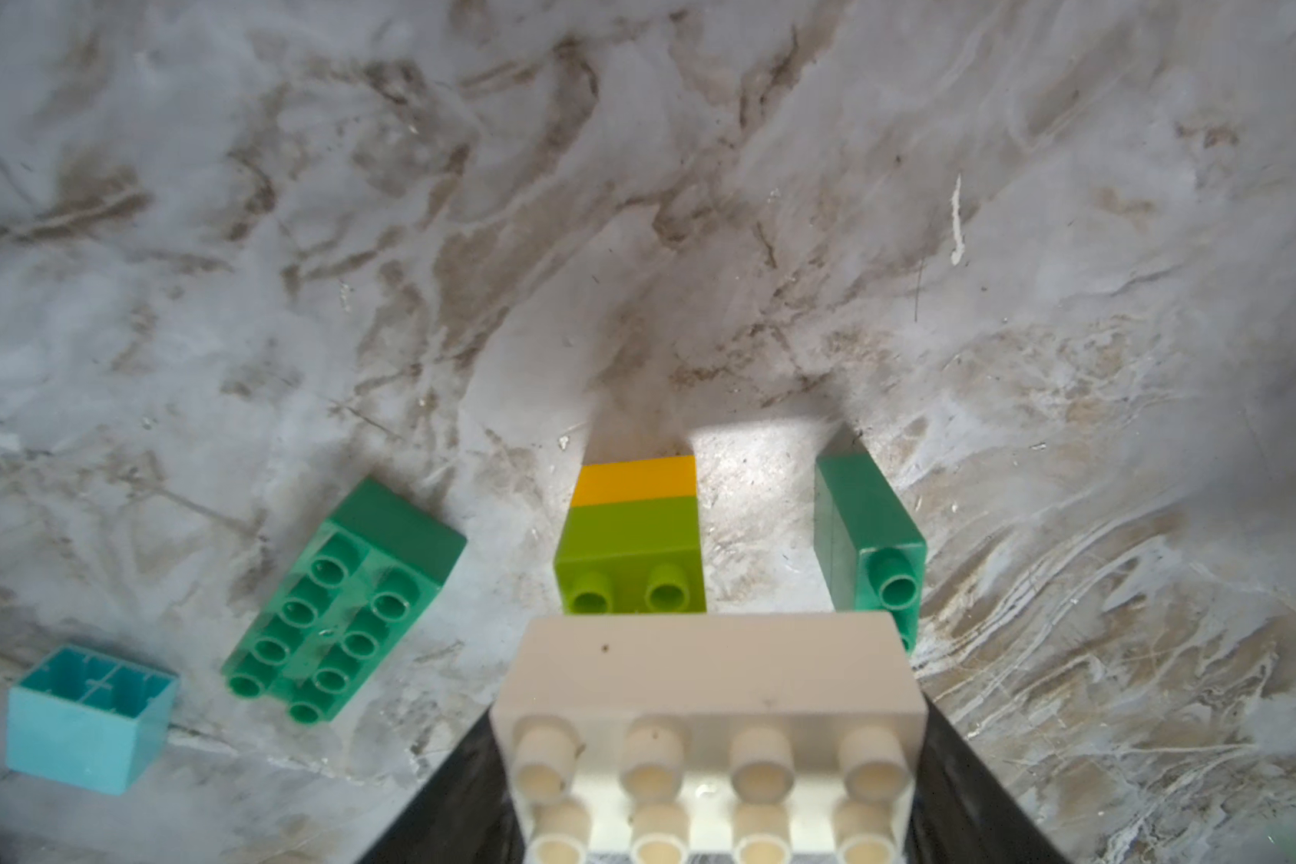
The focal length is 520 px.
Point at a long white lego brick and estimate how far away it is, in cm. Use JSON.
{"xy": [687, 734], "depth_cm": 7.4}
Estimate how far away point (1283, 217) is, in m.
0.126
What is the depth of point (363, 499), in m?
0.134
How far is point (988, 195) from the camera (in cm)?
12.0
